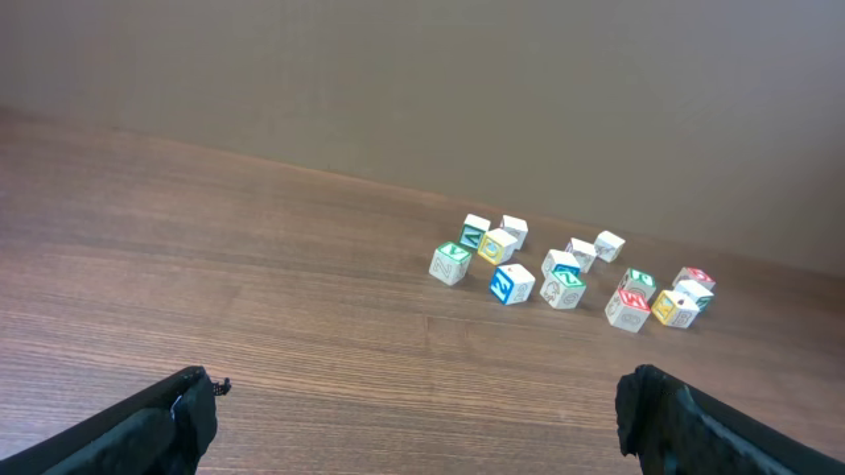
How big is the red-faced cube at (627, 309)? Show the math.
Real size ~ 3.8 cm
Edges: (621, 327), (633, 293)
Apparent size = sqrt((633 - 621)**2 + (327 - 293)**2) = 36 px
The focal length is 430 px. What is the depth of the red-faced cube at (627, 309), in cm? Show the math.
Distance from the camera = focal length * real size / apparent size = 430 * 3.8 / 36 = 45.4 cm
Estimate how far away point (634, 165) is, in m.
0.635
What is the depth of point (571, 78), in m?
0.563
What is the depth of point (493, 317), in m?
0.415
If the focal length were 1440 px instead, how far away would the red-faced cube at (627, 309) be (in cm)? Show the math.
Distance from the camera = focal length * real size / apparent size = 1440 * 3.8 / 36 = 152.0 cm
